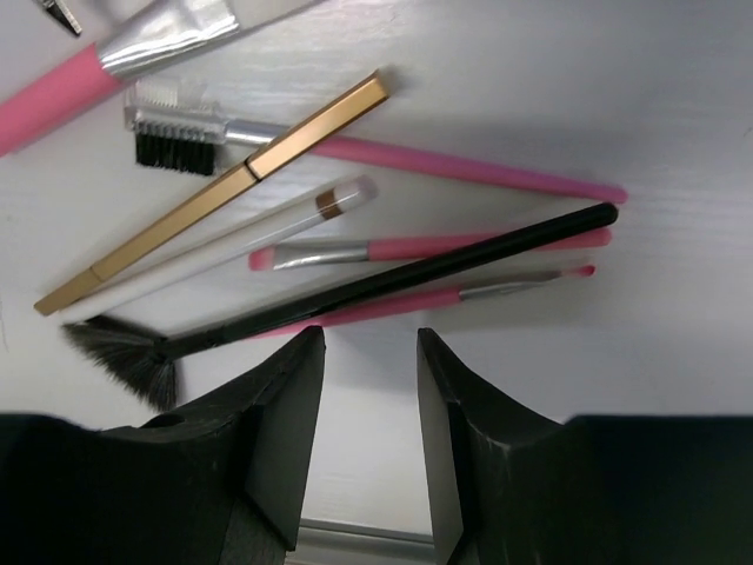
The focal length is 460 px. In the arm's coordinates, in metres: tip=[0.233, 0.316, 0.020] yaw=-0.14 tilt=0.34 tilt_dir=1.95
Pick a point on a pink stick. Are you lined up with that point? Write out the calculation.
Pink stick: pixel (432, 164)
Where the gripper would land: (373, 324)
Offset right in the picture ≈ 0.017 m
Offset up in the picture ≈ 0.057 m
Picture right, in the arm's axes = (cos(yaw), sin(yaw)) = (cos(-0.14), sin(-0.14)) = (0.990, -0.140)
Picture up, in the arm's axes = (-sin(yaw), cos(yaw)) = (0.140, 0.990)
Move = offset right · picture right + offset up · picture up = 0.017 · (0.990, -0.140) + 0.057 · (0.140, 0.990) = (0.025, 0.054) m
New position = tip + move = (0.233, 0.316) + (0.025, 0.054) = (0.258, 0.370) m
Distance to move = √(0.025² + 0.054²) = 0.060 m
Lined up (within 0.02 m)? 0.060 ≥ 0.02, so no
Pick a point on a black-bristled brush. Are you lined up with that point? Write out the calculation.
Black-bristled brush: pixel (137, 356)
Where the gripper would land: (373, 324)
Offset right in the picture ≈ -0.092 m
Offset up in the picture ≈ -0.025 m
Picture right, in the arm's axes = (cos(yaw), sin(yaw)) = (cos(-0.14), sin(-0.14)) = (0.990, -0.140)
Picture up, in the arm's axes = (-sin(yaw), cos(yaw)) = (0.140, 0.990)
Move = offset right · picture right + offset up · picture up = -0.092 · (0.990, -0.140) + (-0.025) · (0.140, 0.990) = (-0.095, -0.012) m
New position = tip + move = (0.233, 0.316) + (-0.095, -0.012) = (0.138, 0.304) m
Distance to move = √((-0.095)² + (-0.012)²) = 0.096 m
Lined up (within 0.02 m)? 0.096 ≥ 0.02, so no
